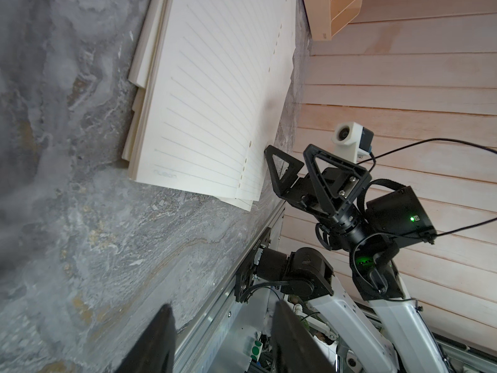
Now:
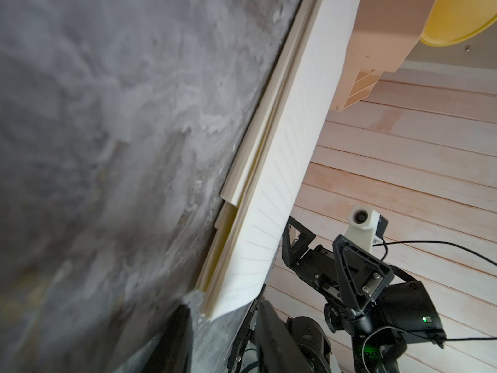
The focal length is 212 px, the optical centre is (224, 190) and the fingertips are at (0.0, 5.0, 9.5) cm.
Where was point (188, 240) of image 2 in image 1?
[97, 109]
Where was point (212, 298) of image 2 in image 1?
[134, 163]
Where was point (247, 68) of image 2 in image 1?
out of view
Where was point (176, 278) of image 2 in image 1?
[95, 142]
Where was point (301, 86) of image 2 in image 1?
out of view
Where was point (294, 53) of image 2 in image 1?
out of view
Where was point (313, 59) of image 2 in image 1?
out of view
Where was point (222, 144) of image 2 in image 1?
[109, 25]
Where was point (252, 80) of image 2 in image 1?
out of view
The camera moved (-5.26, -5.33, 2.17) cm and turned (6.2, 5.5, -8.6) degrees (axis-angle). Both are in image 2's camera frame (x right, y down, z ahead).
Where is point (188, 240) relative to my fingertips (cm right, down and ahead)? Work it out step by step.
Same point in image 1: (97, 109)
Lens distortion: small
Without the rotation = (97, 109) rotated by (-6.2, -5.5, 8.6) degrees = (86, 111)
Shift in y = 111 - 240 = -129 px
Pixels from centre = 111 - 190 = -79 px
Depth = (focal length × move down - pixels from centre × move ahead) / shift = (212 × (-5.33) - (-79) × 2.17) / (-129) = (-1129.96 - (-171.43)) / (-129) = -958.53 / (-129) = 7.4 cm
Right of the camera = (x - centre x) × depth / focal length = (188 - 224) × 7.4 / 212 = -1.3 cm
Down from the camera = (y - centre y) × depth / focal length = (240 - 190) × 7.4 / 212 = 1.7 cm
From the fingertips = (right, down, depth) - fingertips = (-1.3, 1.7, 7.4) - (0.0, 5.0, 9.5) = (-1.3, -3.3, -2.1) cm
Is that point where the fingertips would close? no
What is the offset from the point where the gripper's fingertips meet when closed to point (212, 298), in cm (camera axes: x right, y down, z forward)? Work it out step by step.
Same point in image 1: (134, 163)
Lens distortion: small, but non-square pixels can throw off triangulation
Estimated depth ≈ 9.1 cm
Right of the camera ≈ -0.5 cm
Down from the camera ≈ 4.3 cm
From the fingertips = (right, down, depth) - fingertips = (-0.5, 4.3, 9.1) - (0.0, 5.0, 9.5) = (-0.5, -0.7, -0.4) cm
Is that point where the fingertips would close? yes
